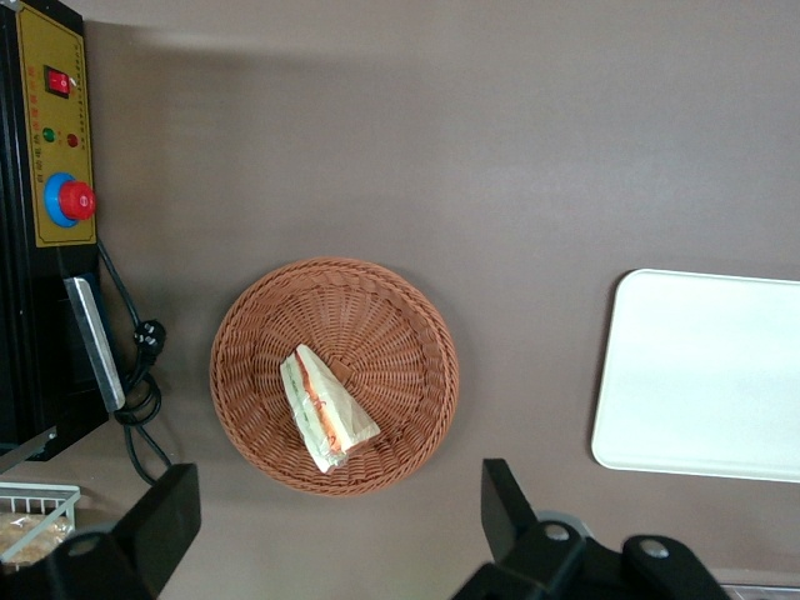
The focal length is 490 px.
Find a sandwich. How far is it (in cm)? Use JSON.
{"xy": [325, 406], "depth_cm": 54.0}
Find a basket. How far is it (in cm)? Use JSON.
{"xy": [413, 338], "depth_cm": 60.6}
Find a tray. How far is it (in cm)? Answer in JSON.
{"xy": [700, 375], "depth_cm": 61.5}
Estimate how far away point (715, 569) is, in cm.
66.6
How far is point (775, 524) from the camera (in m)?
0.65
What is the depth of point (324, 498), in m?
0.66
